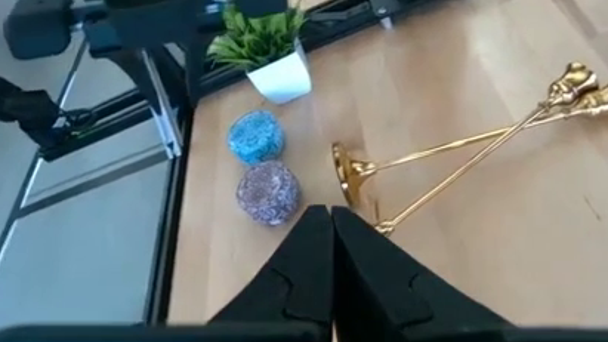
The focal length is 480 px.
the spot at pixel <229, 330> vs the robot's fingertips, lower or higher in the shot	lower
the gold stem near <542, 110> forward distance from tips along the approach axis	0.303 meters
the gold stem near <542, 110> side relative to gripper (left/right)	right
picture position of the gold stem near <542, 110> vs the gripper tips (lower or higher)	higher
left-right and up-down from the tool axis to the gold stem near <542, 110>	right: 0.209 meters / down: 0.063 meters
